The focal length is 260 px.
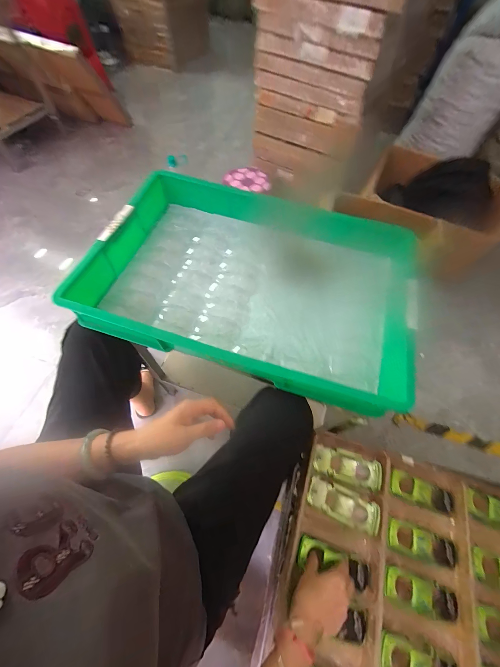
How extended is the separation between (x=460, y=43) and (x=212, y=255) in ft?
5.077

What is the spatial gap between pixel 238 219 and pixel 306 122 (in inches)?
30.96

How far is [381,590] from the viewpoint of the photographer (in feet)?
1.437

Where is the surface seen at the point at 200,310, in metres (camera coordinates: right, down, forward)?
(-0.095, -0.044, 0.497)

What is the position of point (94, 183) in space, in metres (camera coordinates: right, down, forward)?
(-0.815, -0.787, 1.369)

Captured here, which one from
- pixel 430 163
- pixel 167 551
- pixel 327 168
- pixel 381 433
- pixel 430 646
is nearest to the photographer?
pixel 167 551

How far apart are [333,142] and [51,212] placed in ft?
4.622

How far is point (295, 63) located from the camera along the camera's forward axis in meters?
0.924

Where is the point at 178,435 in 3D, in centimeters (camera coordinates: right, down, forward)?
(-9.1, 13.0, 33.1)

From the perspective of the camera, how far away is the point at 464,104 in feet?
3.923

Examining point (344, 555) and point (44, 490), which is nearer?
point (44, 490)

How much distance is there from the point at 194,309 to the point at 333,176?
118.4 centimetres

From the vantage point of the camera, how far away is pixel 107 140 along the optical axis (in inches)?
65.84

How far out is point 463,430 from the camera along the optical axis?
35.70 inches

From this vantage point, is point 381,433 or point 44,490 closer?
point 44,490

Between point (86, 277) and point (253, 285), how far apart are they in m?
0.296

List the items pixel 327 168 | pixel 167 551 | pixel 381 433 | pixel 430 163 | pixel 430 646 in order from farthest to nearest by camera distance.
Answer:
1. pixel 327 168
2. pixel 430 163
3. pixel 381 433
4. pixel 430 646
5. pixel 167 551

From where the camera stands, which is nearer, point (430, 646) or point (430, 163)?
point (430, 646)

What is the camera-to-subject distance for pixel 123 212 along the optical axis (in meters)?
0.485

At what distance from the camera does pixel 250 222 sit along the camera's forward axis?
1.903ft

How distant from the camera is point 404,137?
1344mm

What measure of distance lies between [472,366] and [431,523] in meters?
0.765

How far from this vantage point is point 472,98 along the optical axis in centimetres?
117.6
